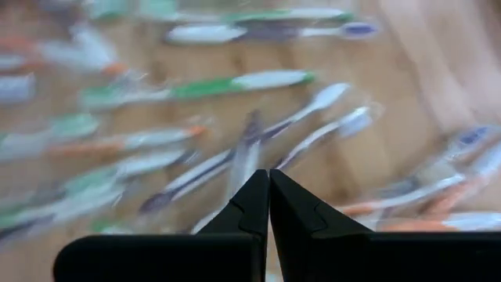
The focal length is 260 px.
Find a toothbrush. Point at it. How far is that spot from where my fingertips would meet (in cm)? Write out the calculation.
Where the fingertips would meet: pixel (273, 182), depth ≈ 10.9 cm
Toothbrush: pixel (99, 98), depth ≈ 19.7 cm
Ahead = object depth - fingertip depth = 19.7 - 10.9 = 8.8 cm
Right of the fingertips ≈ -12.7 cm
Down from the fingertips ≈ -5.0 cm
Straight-line distance = √(ahead² + right² + down²) = √(8.8² + (-12.7)² + (-5.0)²) = 16.2 cm
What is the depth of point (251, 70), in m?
0.214
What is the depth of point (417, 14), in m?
0.237
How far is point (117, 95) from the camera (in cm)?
19.9
